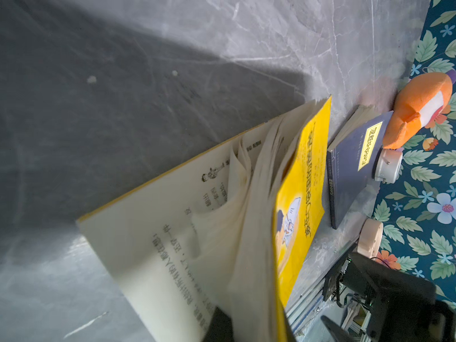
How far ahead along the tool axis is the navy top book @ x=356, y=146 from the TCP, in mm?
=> The navy top book @ x=356, y=146: 233 mm.
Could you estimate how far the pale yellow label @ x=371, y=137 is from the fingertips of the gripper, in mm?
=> 324 mm from the fingertips.
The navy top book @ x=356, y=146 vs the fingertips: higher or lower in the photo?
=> In the photo, the navy top book @ x=356, y=146 appears higher than the fingertips.
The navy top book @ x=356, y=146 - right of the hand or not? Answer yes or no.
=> Yes.
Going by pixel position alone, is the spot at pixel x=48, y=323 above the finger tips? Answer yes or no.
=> No.
